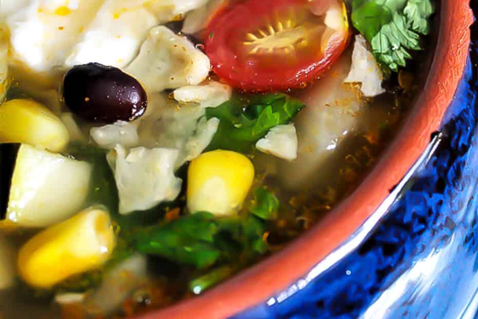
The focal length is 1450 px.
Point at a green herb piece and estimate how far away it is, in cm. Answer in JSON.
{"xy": [211, 238], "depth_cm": 21.6}
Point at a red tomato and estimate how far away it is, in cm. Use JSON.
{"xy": [275, 38], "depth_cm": 24.1}
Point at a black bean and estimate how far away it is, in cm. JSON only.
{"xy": [102, 93], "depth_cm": 22.9}
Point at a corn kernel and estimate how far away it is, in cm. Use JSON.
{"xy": [68, 249], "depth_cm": 21.4}
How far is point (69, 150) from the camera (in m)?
0.231
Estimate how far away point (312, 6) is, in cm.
24.6
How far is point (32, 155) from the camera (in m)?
0.223
